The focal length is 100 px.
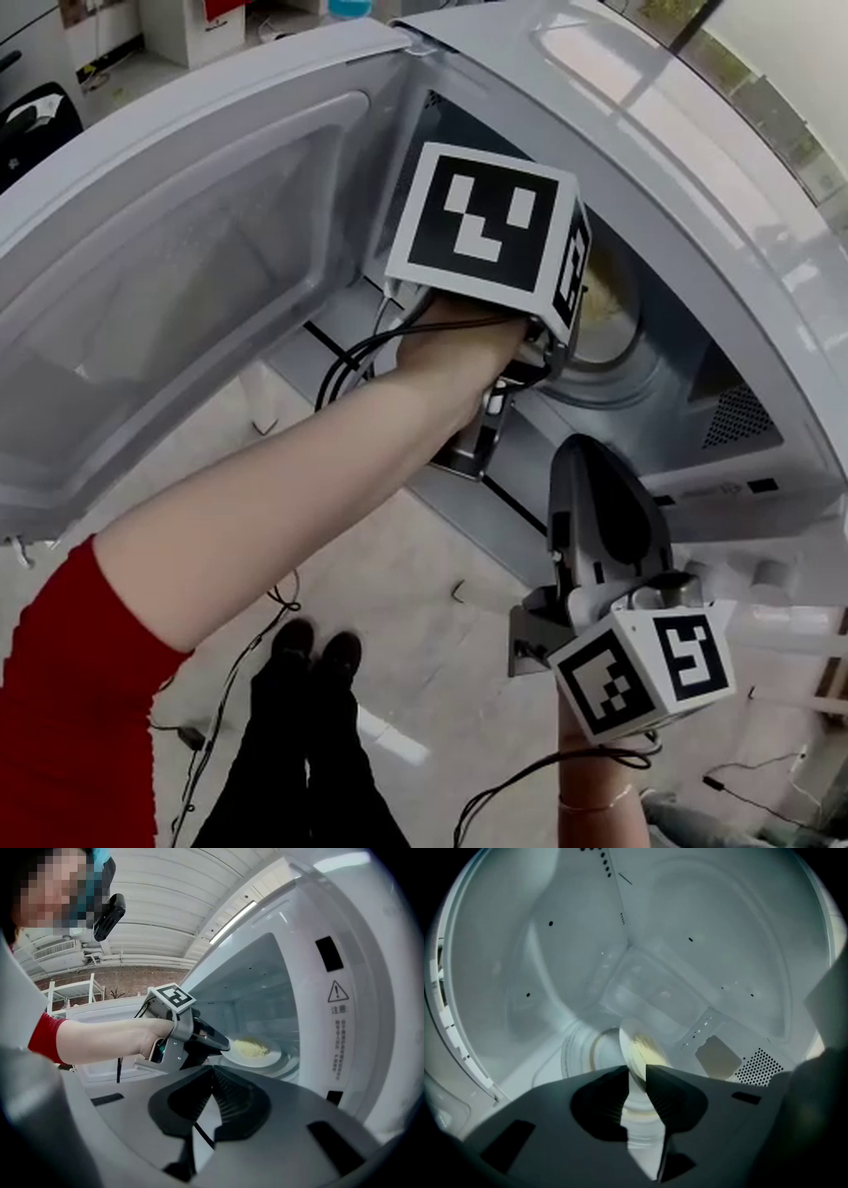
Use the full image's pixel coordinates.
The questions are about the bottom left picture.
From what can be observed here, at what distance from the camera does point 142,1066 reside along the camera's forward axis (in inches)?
4.28

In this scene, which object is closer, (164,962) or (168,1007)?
(168,1007)

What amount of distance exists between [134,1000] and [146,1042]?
16.2 centimetres

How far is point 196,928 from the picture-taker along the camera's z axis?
171.3 centimetres

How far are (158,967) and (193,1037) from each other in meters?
2.857

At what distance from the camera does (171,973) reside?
2492mm

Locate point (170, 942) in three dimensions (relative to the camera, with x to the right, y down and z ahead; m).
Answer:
(-1.008, -1.759, 1.977)

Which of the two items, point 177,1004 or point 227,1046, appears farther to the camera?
point 227,1046

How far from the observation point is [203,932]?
1.661m

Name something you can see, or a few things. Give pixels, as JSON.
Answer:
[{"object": "white plate", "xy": [255, 1053]}]

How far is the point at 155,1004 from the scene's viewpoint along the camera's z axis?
0.166 metres

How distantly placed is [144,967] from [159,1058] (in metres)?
2.848

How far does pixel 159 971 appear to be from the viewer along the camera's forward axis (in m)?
2.298

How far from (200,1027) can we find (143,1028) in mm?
93

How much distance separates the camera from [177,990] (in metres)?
0.176

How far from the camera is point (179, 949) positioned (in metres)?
2.309

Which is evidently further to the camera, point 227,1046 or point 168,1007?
point 227,1046

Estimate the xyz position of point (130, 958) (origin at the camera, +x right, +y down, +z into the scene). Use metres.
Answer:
(-1.786, -1.246, 1.621)
